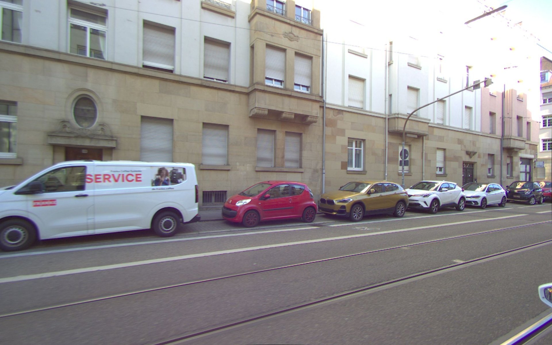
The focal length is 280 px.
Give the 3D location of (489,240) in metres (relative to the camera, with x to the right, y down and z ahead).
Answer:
(5.15, 1.55, 6.90)

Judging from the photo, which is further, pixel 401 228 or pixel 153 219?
pixel 401 228

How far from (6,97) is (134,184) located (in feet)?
19.0

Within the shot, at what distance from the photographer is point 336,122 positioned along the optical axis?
1585 cm

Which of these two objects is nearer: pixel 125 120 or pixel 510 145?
pixel 125 120

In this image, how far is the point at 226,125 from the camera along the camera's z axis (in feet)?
41.8

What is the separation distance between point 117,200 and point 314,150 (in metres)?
10.2

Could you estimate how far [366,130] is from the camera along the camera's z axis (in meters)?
17.1

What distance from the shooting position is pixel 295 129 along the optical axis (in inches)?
573

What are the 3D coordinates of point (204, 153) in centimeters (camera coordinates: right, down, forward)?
(-320, -87, 1236)

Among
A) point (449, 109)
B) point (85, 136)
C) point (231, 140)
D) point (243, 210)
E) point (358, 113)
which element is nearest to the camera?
point (243, 210)

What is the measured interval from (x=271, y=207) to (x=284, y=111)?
17.9 ft

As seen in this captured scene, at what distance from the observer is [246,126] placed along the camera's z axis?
13064mm

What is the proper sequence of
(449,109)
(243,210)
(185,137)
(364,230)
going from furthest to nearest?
(449,109) → (185,137) → (243,210) → (364,230)

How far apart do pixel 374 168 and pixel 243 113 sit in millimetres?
9116

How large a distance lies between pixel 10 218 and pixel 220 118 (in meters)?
7.88

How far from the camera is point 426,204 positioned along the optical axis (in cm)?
1363

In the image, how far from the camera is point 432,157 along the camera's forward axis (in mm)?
20540

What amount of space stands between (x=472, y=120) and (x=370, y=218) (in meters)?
18.8

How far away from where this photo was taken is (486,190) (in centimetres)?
1699

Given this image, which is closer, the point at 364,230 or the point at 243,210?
the point at 364,230

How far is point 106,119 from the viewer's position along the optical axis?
10.3m

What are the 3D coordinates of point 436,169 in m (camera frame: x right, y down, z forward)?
(11.89, -0.37, 21.23)
